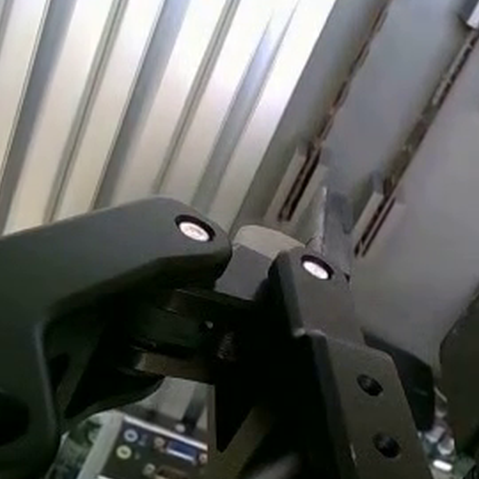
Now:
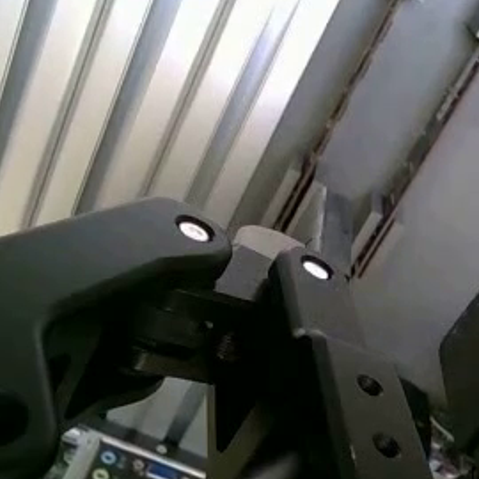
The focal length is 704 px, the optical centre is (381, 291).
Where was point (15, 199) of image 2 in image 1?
[38, 194]
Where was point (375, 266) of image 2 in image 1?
[377, 244]
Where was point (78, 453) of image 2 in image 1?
[102, 431]
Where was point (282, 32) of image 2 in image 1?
[285, 27]
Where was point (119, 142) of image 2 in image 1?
[135, 135]
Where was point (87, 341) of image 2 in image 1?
on the gripper
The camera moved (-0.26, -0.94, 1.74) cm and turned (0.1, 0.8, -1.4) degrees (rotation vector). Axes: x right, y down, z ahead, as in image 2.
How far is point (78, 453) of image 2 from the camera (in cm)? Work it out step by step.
Same point in image 1: (102, 431)
Lens distortion: small
Without the rotation = (102, 431) rotated by (-0.1, -0.8, 1.4) degrees = (87, 426)
Disparity in y = 426 − 453 = -27 px
Pixels from centre = 426 − 291 = 135 px
Depth = (focal length × move down − pixels from centre × move ahead) ÷ disparity = (704 × (-0.94) − 135 × 1.74) ÷ (-27) = (-661.76 − 234.9) ÷ (-27) = -896.66 ÷ (-27) = 33.2 cm
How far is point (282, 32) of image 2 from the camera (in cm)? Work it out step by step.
Same point in image 1: (285, 27)
Lens distortion: small
Without the rotation = (285, 27) rotated by (-0.1, -0.8, 1.4) degrees = (282, 26)
Disparity in y = 26 − 32 = -6 px, too small to triangulate
Depth by eye ≈ 26.5 cm
